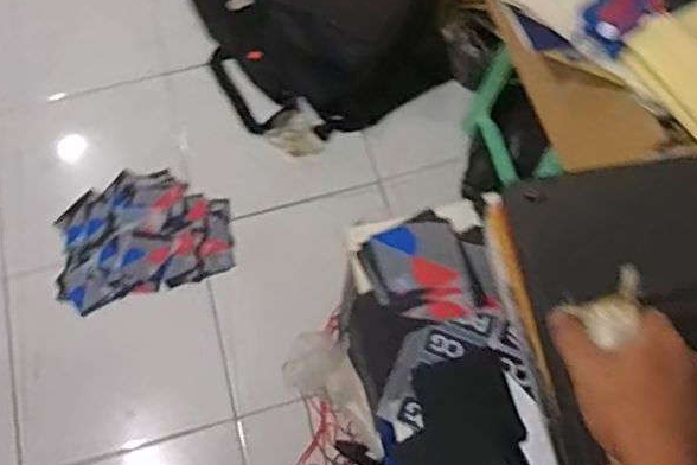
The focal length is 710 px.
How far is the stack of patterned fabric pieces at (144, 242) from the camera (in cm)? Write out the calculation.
Edge pixels: (54, 226), (231, 226)
Real size ≈ 37.3 cm
Size in pixels = 231 - 54 = 177 px
Distance from the camera = focal length × real size / size in pixels = 710 × 37.3 / 177 = 149.6 cm
